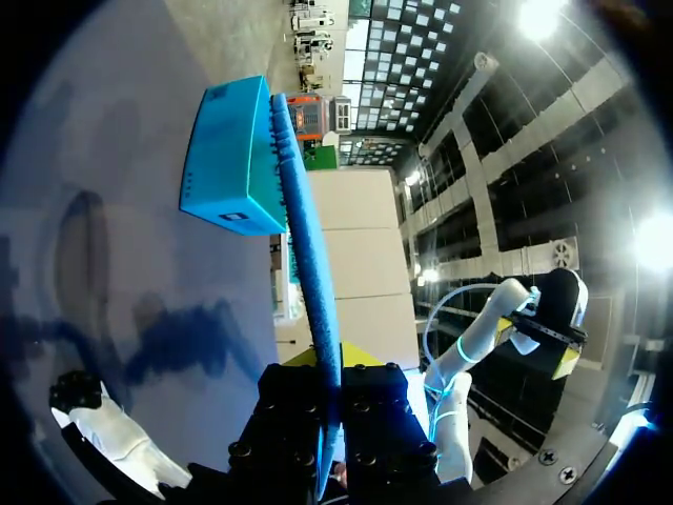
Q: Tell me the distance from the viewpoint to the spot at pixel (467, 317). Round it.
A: 21 ft.
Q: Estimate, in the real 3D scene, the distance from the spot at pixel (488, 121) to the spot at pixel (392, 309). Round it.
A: 23 ft.
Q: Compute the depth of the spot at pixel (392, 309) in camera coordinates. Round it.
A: 7 ft.
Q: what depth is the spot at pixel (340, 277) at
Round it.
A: 8 ft.
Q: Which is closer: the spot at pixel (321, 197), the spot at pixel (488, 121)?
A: The spot at pixel (321, 197).
